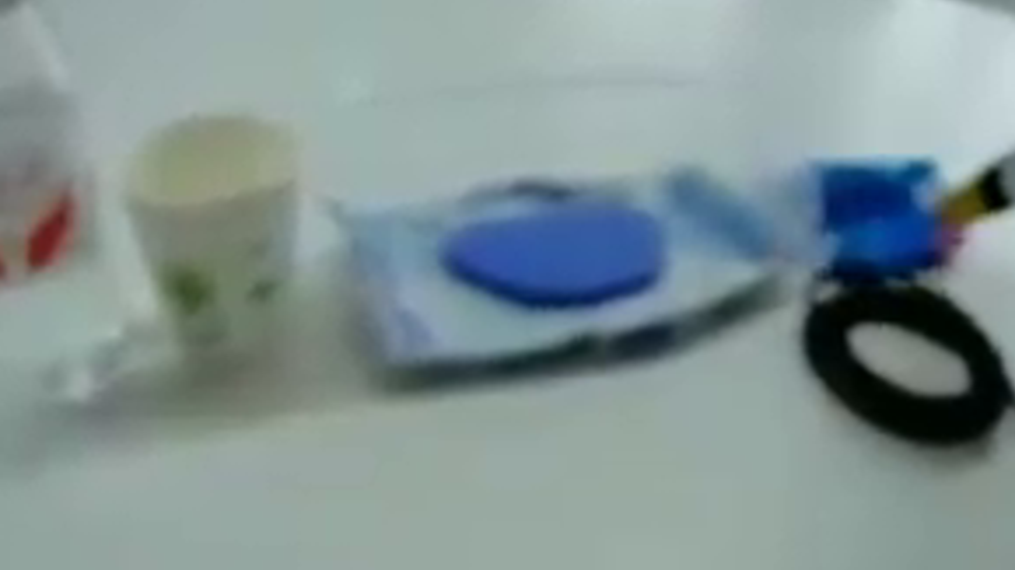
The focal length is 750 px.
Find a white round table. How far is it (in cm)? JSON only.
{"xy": [481, 554], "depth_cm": 22.1}
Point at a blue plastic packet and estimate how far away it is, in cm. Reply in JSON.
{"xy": [866, 215], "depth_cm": 40.0}
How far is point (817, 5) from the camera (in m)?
0.972
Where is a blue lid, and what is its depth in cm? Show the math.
Position in the image: (558, 264)
Edges: (442, 250), (666, 250)
Span in the image = 666 - 442 = 224 px
Real span ≈ 10.1 cm
Depth = focal length * real span / span in the image = 750 * 10.1 / 224 = 33.8 cm
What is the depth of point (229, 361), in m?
0.256
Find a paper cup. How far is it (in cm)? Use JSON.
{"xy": [222, 229], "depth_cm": 21.5}
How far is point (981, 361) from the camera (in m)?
0.323
